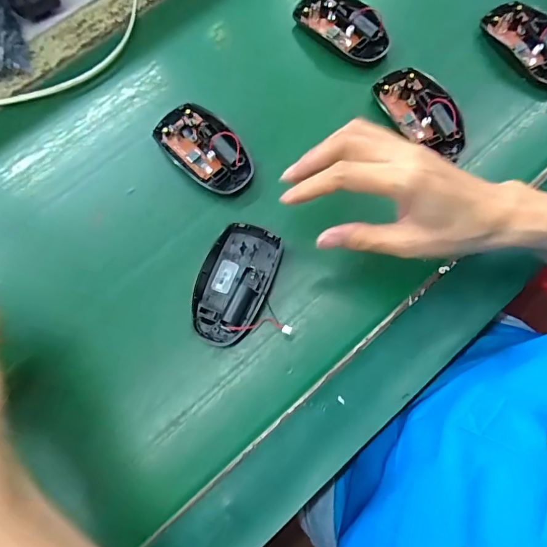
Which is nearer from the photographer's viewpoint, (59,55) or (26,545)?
(26,545)

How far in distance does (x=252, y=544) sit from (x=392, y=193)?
0.259 metres

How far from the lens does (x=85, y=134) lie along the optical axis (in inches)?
16.24

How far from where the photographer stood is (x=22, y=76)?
0.424 m

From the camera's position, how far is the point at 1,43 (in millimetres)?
418

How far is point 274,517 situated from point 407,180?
252 mm

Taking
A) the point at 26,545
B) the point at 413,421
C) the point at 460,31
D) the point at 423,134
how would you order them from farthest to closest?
the point at 460,31 → the point at 423,134 → the point at 413,421 → the point at 26,545

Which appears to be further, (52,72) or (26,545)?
(52,72)

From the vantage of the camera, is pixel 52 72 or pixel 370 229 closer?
pixel 370 229

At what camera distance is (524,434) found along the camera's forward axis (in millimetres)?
200

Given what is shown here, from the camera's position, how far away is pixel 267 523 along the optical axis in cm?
30.5

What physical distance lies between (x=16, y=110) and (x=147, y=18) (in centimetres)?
16.4

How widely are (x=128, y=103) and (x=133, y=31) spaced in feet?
0.278

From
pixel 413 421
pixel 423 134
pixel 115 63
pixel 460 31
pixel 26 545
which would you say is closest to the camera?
pixel 26 545

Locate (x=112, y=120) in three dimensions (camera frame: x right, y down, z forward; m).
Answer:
(-0.160, -0.152, 0.414)

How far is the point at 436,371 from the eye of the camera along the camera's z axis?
0.324 meters

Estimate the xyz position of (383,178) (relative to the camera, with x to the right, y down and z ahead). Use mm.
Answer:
(68, -58, 255)

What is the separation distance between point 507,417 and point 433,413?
70mm

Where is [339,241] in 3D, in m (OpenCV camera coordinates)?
(0.045, -0.022, 0.283)

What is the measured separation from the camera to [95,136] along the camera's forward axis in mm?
413

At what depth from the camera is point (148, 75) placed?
0.421m

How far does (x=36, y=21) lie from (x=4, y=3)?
0.100 feet

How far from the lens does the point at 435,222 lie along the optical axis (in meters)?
0.262
